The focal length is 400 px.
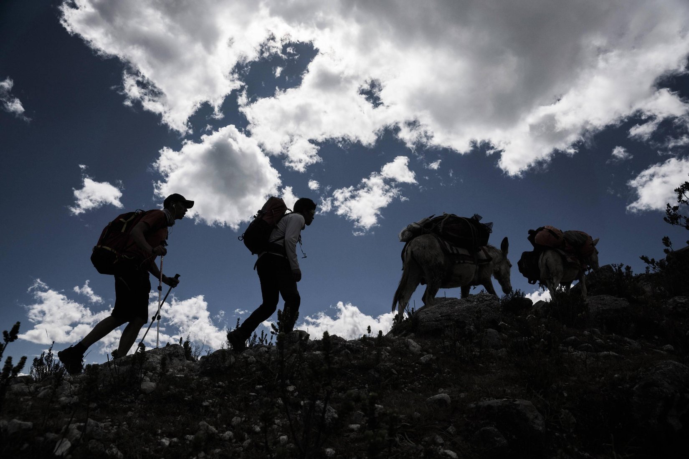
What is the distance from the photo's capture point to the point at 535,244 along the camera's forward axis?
11258 millimetres

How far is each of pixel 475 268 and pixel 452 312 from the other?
144 inches

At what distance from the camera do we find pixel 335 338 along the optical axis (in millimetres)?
5949

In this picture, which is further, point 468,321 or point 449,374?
point 468,321

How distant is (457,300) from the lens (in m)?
7.76

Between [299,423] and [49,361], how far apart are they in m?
3.93

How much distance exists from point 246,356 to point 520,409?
10.0ft

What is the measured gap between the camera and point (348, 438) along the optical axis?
10.3ft

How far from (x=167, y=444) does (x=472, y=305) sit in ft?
18.8

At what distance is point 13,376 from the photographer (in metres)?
2.31

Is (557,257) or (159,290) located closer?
(159,290)

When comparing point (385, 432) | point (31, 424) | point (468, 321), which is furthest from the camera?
point (468, 321)

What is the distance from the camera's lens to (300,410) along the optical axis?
361 centimetres

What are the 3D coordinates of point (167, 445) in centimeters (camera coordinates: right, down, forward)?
(-126, 154, 285)

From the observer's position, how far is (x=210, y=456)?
2758 millimetres

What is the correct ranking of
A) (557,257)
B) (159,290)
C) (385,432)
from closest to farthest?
(385,432)
(159,290)
(557,257)

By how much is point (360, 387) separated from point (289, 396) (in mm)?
816

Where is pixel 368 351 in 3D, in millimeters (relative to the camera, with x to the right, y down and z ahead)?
(323, 1650, 5379)

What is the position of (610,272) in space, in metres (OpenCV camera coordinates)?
(7.89, 1.28, 11.85)

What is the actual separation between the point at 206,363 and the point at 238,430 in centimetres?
160

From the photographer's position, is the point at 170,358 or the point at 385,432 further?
the point at 170,358

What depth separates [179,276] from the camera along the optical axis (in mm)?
5316

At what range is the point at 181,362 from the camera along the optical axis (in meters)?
5.03
